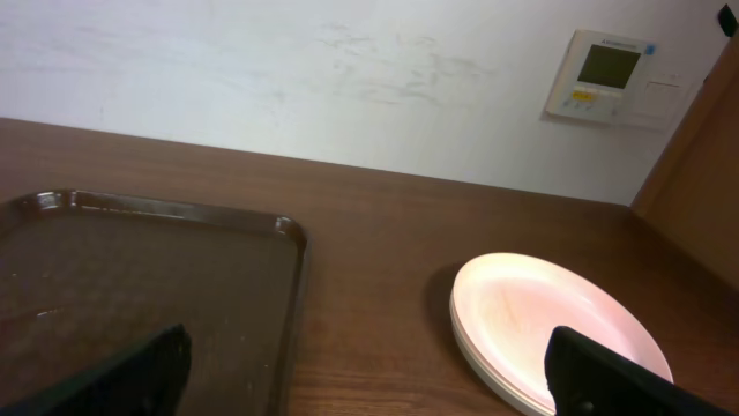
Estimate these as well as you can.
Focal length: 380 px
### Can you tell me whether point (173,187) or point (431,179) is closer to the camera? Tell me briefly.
Point (173,187) is the nearer one.

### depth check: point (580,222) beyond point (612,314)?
Yep.

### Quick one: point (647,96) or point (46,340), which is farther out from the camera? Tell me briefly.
point (647,96)

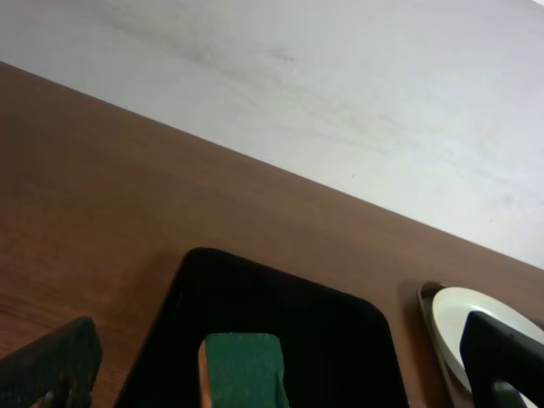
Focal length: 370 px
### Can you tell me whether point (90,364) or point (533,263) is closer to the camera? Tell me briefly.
Point (90,364) is the nearer one.

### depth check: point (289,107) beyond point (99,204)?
Yep.

